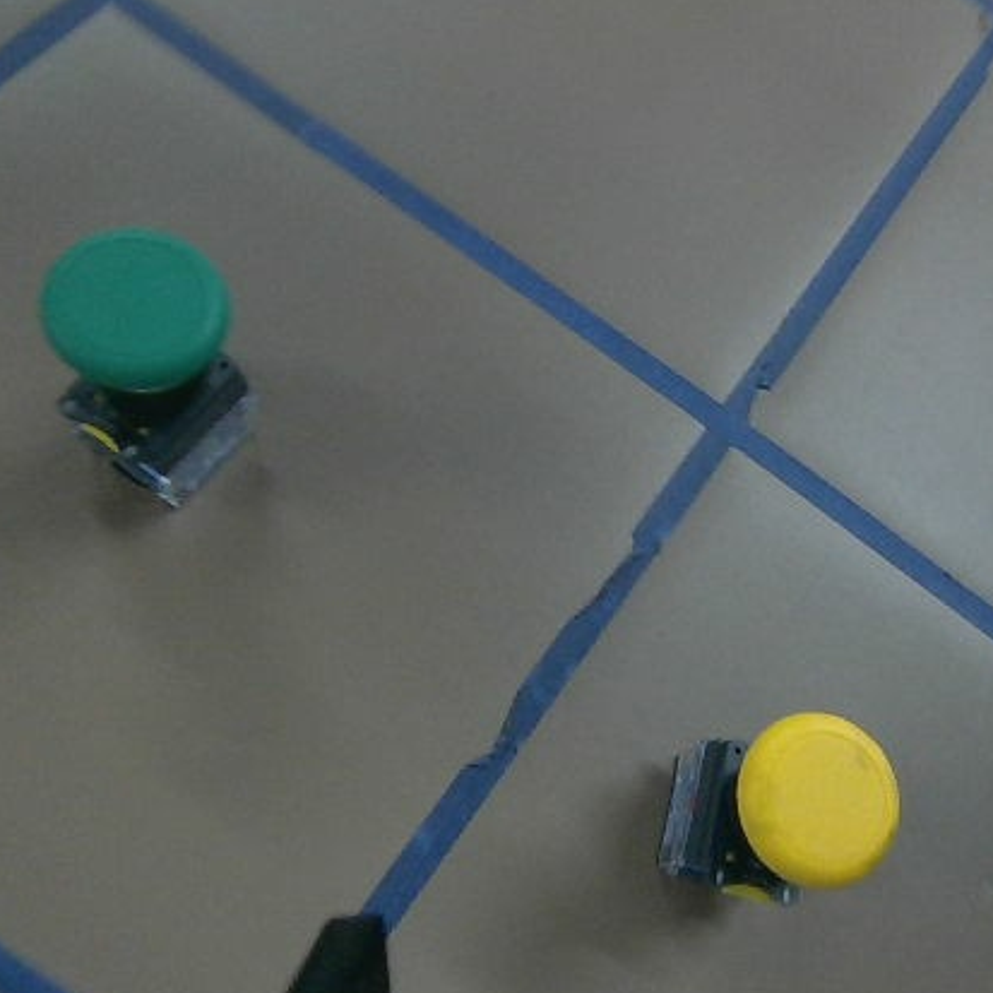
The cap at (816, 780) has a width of 36 millimetres.
